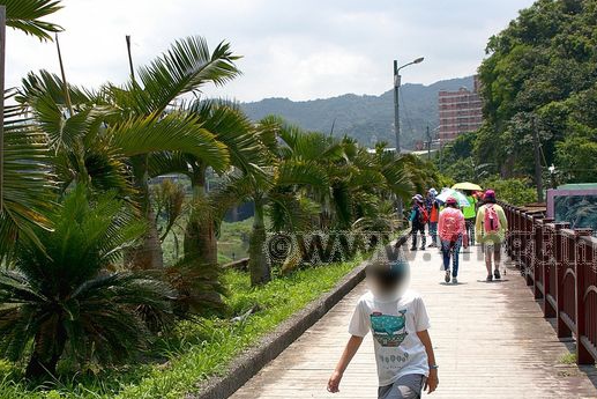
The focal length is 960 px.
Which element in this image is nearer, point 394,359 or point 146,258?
point 394,359

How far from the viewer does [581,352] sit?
9297 mm

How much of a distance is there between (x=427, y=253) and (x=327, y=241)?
8.79 ft

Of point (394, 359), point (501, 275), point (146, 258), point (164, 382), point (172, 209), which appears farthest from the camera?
point (501, 275)

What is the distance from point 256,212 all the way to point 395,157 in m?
16.1

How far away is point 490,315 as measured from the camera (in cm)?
1320

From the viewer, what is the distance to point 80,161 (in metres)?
10.6

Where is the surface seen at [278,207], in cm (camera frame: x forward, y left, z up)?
(1930, 40, -17)

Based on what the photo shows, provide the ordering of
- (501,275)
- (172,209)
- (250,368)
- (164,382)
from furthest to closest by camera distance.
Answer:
1. (501,275)
2. (172,209)
3. (250,368)
4. (164,382)

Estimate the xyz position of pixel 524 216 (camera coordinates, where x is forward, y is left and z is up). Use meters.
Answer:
(17.53, -4.07, -0.32)

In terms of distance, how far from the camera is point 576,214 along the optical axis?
16273 millimetres

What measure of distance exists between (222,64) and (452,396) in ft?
20.2

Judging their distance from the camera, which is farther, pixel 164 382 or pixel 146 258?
pixel 146 258

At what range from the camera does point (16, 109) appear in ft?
19.5

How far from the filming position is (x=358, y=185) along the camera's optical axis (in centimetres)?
2653

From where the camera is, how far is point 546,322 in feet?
40.3

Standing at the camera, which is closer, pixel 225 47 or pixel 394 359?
pixel 394 359

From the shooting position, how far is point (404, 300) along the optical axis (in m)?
5.22

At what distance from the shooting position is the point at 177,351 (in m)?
9.91

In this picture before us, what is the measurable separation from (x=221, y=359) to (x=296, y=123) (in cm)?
1391

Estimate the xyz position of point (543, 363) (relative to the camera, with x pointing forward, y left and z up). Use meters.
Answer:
(9.58, -2.41, -1.62)

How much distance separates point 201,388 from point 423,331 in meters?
2.94

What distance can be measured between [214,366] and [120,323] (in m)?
1.14
